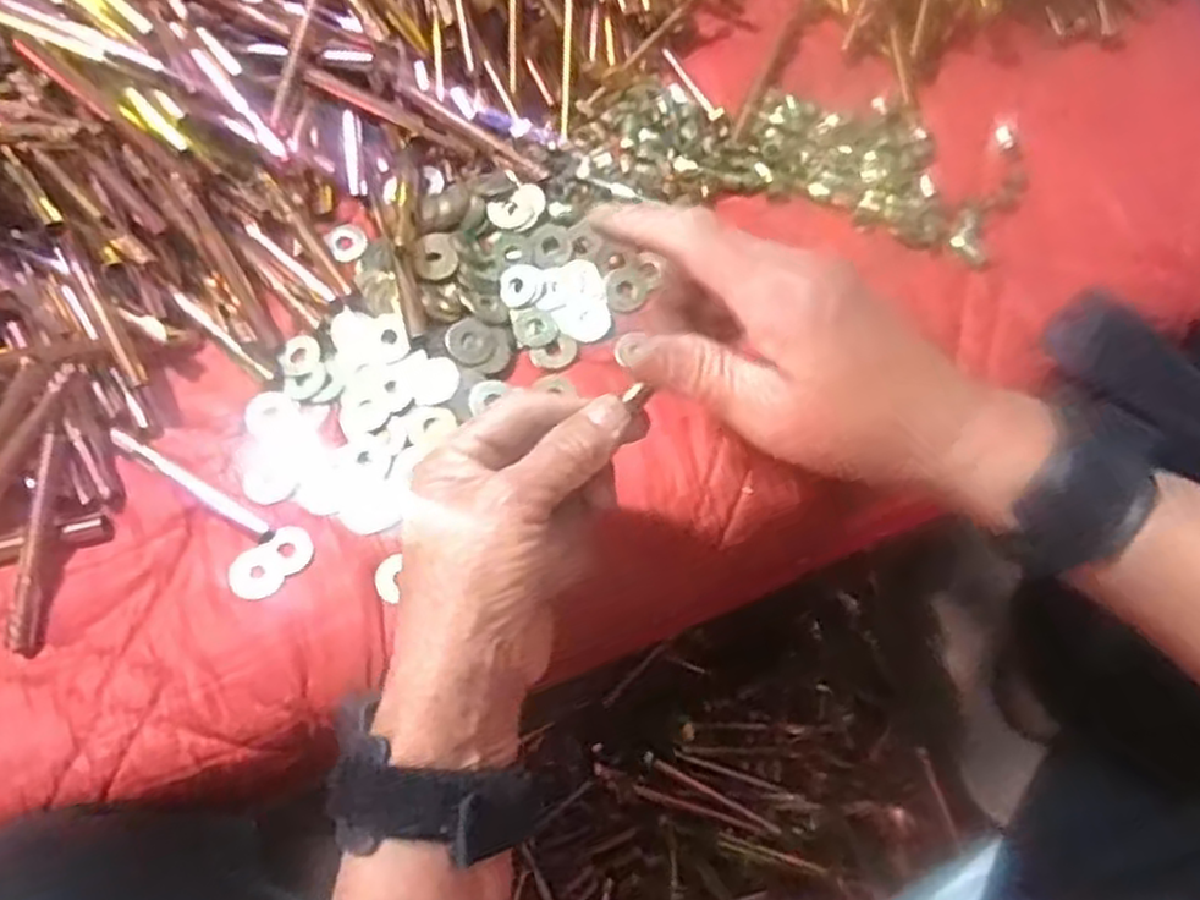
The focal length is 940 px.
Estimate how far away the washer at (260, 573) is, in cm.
40.4
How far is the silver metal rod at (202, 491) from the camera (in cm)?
42.0
